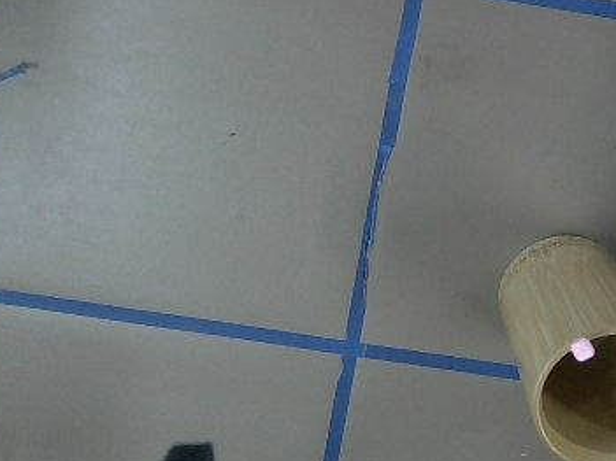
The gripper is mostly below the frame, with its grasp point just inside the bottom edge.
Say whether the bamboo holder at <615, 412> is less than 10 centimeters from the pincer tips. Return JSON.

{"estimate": false}

